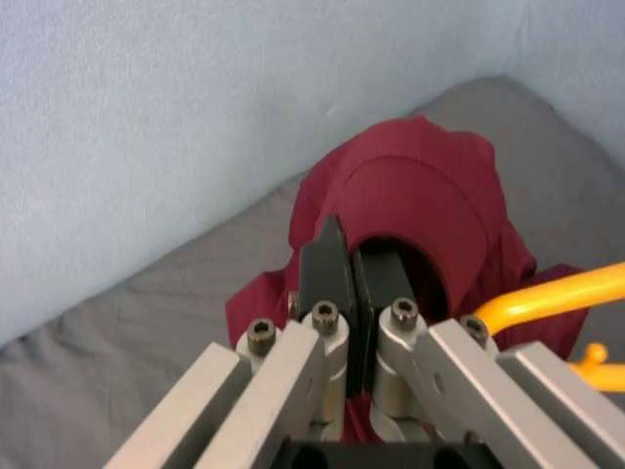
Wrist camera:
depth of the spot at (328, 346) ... 3.5 inches
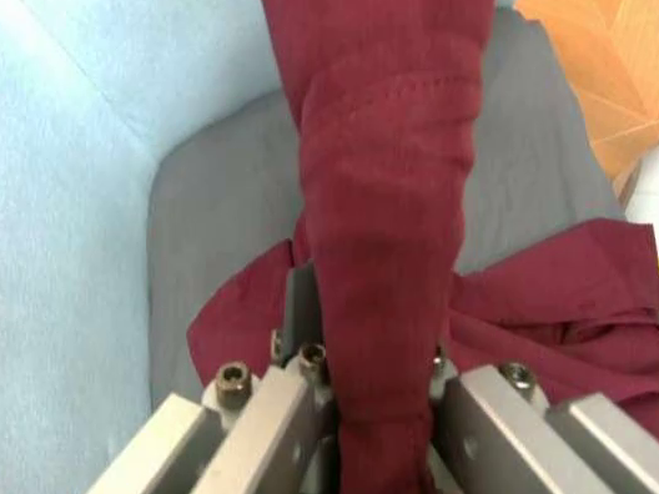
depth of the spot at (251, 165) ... 22.6 inches
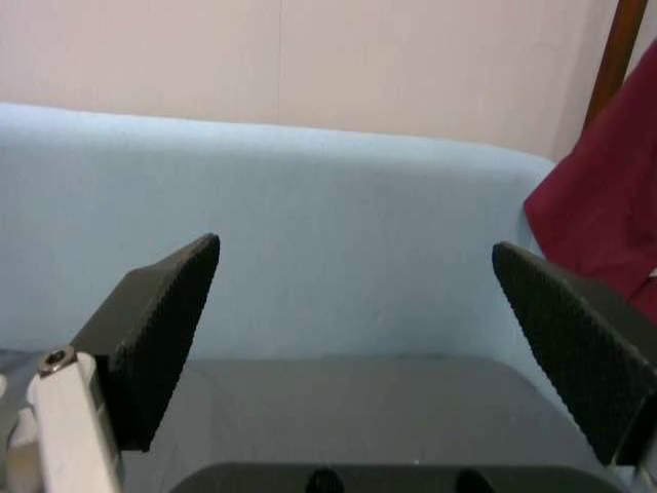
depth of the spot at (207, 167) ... 13.5 inches
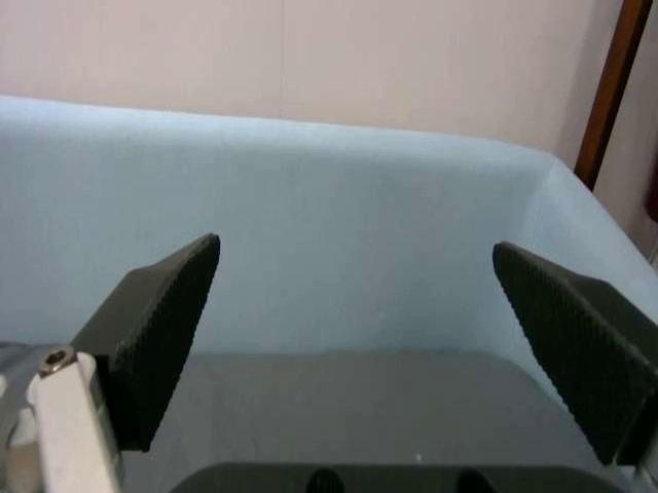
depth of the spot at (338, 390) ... 16.5 inches
